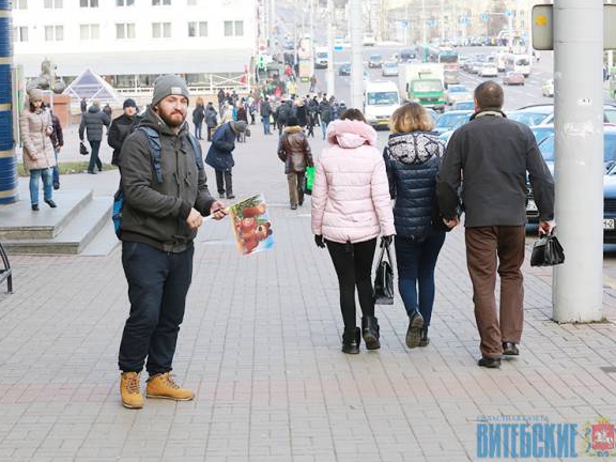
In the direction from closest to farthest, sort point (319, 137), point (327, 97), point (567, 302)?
point (567, 302)
point (319, 137)
point (327, 97)

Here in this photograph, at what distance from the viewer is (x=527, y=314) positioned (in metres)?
10.6

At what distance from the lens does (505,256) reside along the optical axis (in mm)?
8717

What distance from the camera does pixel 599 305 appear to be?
10.1m

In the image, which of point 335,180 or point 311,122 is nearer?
point 335,180

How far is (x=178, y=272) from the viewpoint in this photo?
24.6 feet

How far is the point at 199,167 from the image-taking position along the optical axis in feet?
25.3

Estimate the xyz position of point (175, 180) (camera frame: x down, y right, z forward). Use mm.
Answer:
(-286, -745, 7425)

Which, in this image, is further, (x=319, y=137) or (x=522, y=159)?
(x=319, y=137)

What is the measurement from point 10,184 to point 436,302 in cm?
879

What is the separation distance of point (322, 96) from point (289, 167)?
45.1 metres

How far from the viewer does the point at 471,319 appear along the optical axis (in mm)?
10516

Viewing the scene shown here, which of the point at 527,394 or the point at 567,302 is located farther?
the point at 567,302

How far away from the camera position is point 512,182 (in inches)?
337

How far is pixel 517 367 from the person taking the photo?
28.1 ft

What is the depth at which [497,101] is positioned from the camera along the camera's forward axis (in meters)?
8.65

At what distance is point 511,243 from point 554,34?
7.78ft

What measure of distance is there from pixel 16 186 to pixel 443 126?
763 inches

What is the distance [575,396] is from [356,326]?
76.8 inches

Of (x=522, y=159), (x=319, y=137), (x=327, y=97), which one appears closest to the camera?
(x=522, y=159)

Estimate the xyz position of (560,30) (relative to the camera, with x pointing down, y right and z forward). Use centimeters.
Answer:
(-155, 196, 1017)

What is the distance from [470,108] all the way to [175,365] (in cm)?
4187

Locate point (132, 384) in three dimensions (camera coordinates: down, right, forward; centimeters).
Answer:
(87, -100, 747)
